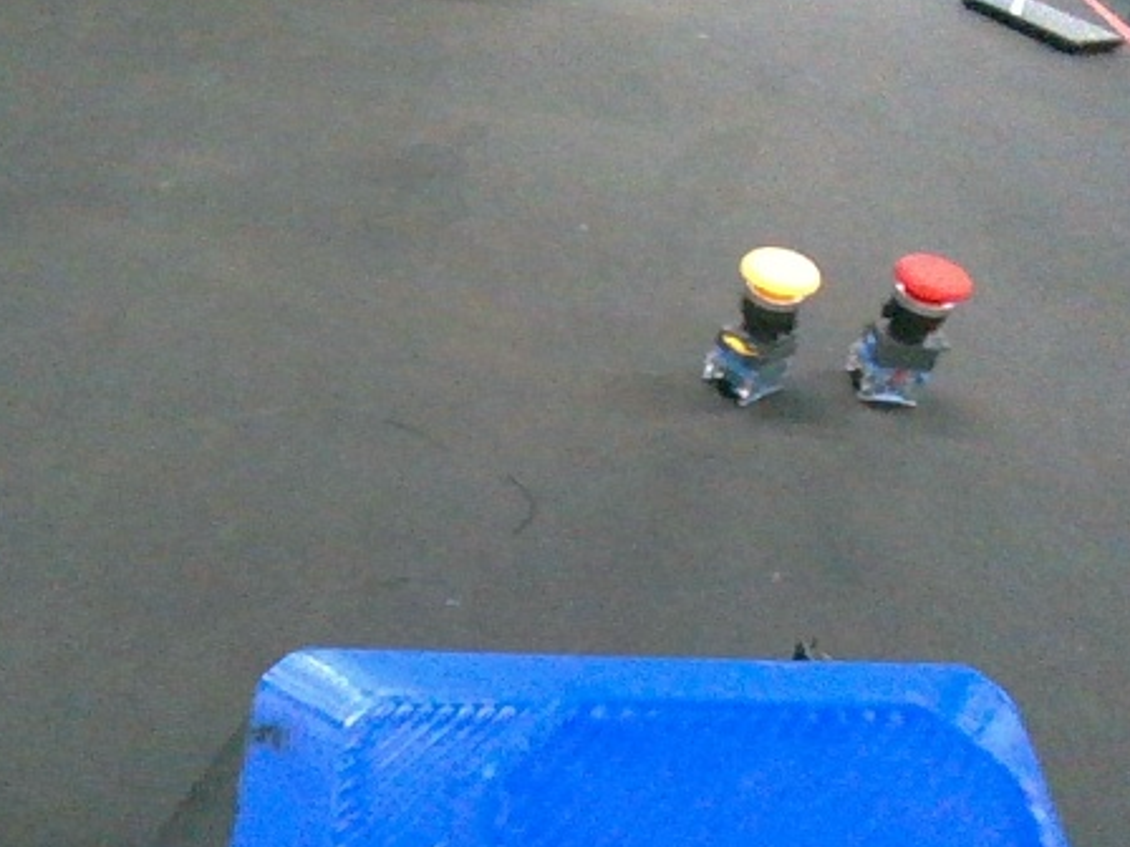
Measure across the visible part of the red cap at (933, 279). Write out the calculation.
Actual size: about 3.9 cm
Opposite edges: (896, 279), (969, 279)
Size in pixels = 969 - 896 = 73 px
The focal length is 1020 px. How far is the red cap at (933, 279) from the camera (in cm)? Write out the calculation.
Distance = focal length * actual size / size in pixels = 1020 * 3.9 / 73 = 54.5 cm
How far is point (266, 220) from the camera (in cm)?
67.1
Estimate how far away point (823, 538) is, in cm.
49.6
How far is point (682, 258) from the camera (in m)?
0.684
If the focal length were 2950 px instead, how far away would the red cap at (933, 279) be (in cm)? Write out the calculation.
Distance = focal length * actual size / size in pixels = 2950 * 3.9 / 73 = 157.6 cm
